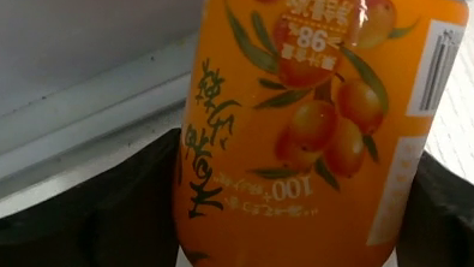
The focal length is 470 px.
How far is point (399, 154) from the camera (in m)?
0.100
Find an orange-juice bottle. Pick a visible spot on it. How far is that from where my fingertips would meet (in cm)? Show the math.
Where the fingertips would meet: at (289, 143), depth ~ 14.9 cm
Orange-juice bottle: at (324, 60), depth ~ 9.1 cm
Forward = object depth - fingertip depth = 9.1 - 14.9 = -5.8 cm
Right of the fingertips ~ 0.9 cm
Down from the fingertips ~ -2.2 cm
Straight-line distance = sqrt(forward**2 + right**2 + down**2) = sqrt((-5.8)**2 + 0.9**2 + (-2.2)**2) = 6.3 cm
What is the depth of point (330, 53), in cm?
9.1
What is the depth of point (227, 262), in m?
0.102
